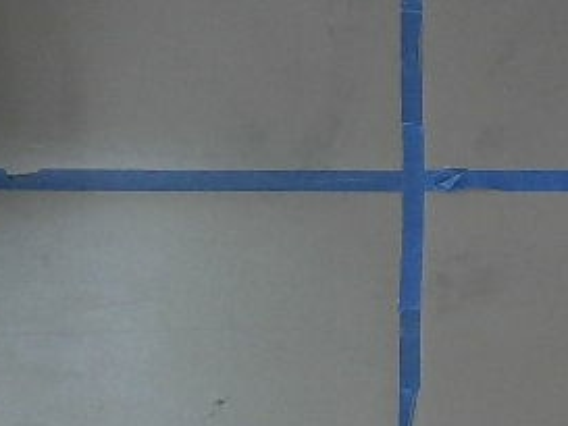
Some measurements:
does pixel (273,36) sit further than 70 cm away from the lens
No
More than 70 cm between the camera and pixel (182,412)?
No
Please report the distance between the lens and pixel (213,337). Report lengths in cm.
47.3 cm
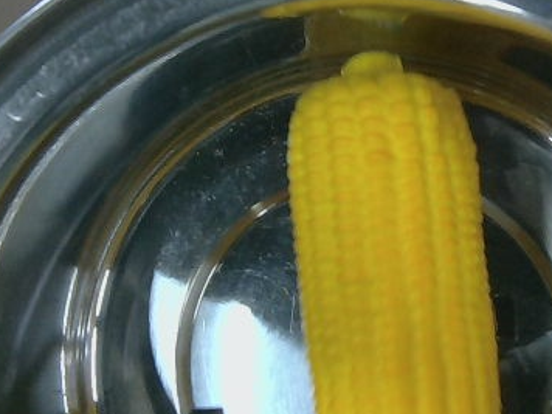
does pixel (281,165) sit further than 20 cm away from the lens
Yes
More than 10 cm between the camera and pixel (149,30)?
Yes
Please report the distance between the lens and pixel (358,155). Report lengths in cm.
19.2 cm
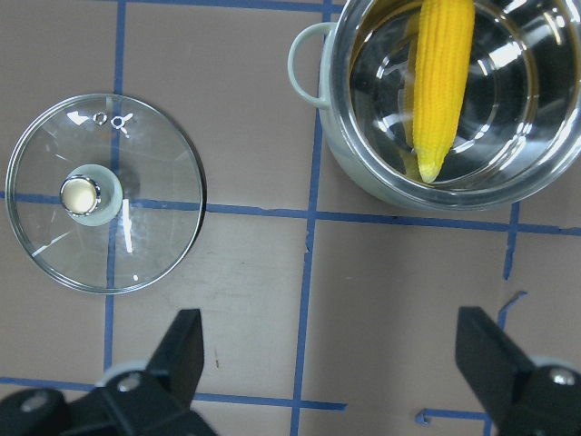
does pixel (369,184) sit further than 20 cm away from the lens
Yes
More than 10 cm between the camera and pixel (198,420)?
No
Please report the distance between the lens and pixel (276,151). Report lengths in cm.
50.5 cm
